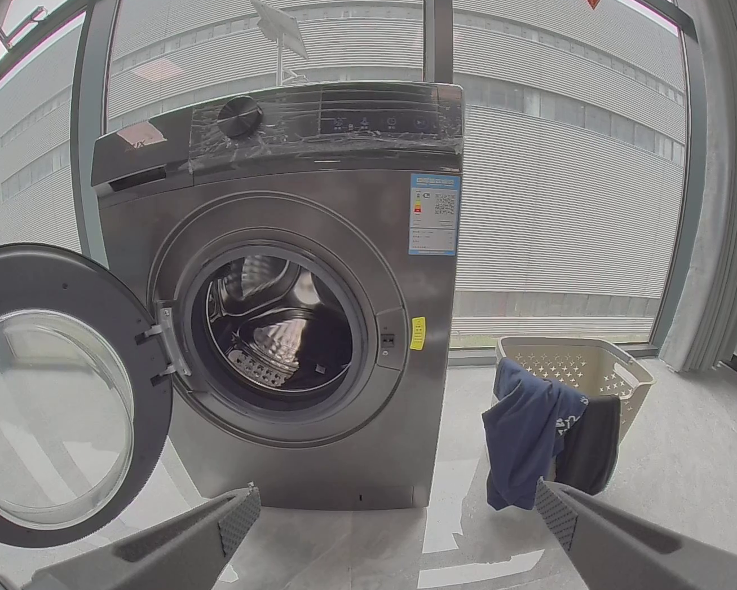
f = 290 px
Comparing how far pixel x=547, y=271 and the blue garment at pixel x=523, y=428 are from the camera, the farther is pixel x=547, y=271.
